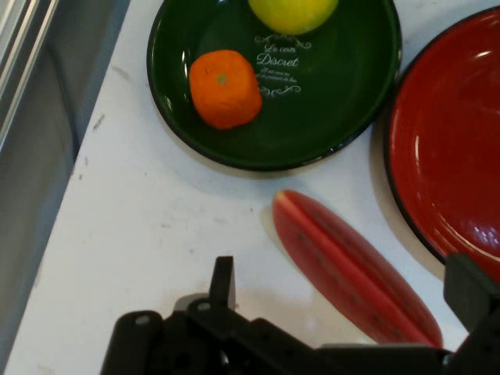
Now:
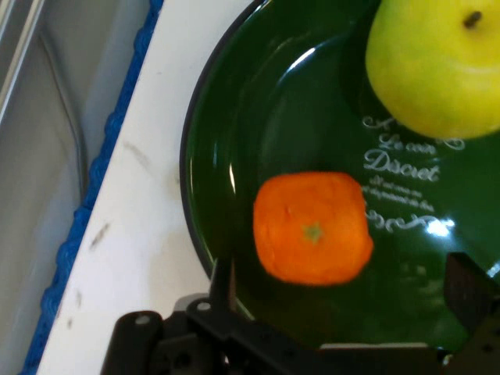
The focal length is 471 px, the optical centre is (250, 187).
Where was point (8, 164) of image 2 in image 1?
[21, 142]
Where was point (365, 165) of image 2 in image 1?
[257, 62]
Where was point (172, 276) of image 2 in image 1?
[145, 141]
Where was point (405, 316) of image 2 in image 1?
[284, 140]
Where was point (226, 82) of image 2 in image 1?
[172, 20]
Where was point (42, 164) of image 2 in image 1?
[46, 149]
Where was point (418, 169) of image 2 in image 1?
[287, 61]
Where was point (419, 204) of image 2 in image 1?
[288, 80]
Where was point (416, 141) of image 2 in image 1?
[285, 46]
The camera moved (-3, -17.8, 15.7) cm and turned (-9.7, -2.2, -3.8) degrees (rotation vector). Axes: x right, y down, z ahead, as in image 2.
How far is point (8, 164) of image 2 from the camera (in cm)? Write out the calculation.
In image 1: (21, 142)
Lens distortion: small
Corrected for the turn = (21, 142) rotated by (9.7, 2.2, 3.8) degrees = (42, 46)
Shift in y = 46 − 164 = -118 px
Pixels from centre = 46 − 187 = -141 px
Depth = (focal length × move down − pixels from centre × move ahead) / shift = (471 × (-17.8) − (-141) × 15.7) / (-118) = (-8383.8 − (-2213.7)) / (-118) = -6170.1 / (-118) = 52.3 cm
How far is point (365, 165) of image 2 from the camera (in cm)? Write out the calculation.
In image 1: (257, 62)
Lens distortion: small
Corrected for the turn = (257, 62) rotated by (9.7, 2.2, 3.8) degrees = (288, -27)
Shift in y = -27 − 165 = -192 px
Pixels from centre = -27 − 187 = -214 px
Depth = (focal length × move down − pixels from centre × move ahead) / shift = (471 × (-17.8) − (-214) × 15.7) / (-192) = (-8383.8 − (-3359.8)) / (-192) = -5024 / (-192) = 26.2 cm
